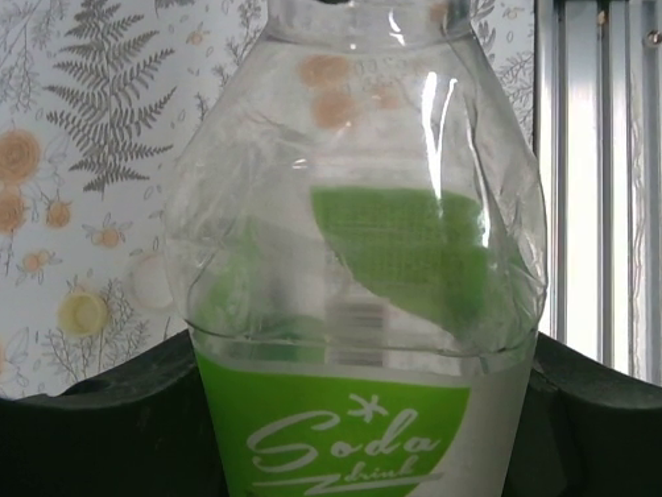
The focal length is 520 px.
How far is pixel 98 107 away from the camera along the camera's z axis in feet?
1.253

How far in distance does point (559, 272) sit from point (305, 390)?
11.76 inches

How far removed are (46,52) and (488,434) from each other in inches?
16.97

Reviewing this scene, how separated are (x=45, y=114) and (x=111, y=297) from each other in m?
0.146

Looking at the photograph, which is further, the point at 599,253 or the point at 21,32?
the point at 21,32

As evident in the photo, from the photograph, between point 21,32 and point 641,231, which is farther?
point 21,32

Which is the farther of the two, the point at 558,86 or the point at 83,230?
the point at 83,230

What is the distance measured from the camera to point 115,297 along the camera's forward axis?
368 mm

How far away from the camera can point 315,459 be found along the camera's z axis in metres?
0.077

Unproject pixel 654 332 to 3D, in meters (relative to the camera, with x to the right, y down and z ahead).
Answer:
(0.207, 0.054, 0.319)

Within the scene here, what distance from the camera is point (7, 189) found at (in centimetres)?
38.6

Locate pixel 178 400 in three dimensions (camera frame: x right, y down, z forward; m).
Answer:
(-0.022, 0.022, 0.076)

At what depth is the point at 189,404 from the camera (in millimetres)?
79

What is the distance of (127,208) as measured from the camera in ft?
1.221

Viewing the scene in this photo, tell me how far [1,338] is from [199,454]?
363mm

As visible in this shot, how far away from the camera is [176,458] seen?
74 millimetres

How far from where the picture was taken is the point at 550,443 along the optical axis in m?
0.073

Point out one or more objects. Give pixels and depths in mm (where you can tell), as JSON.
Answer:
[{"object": "small pale yellow disc", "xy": [81, 310], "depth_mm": 370}, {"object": "short green-labelled bottle", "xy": [367, 303]}]
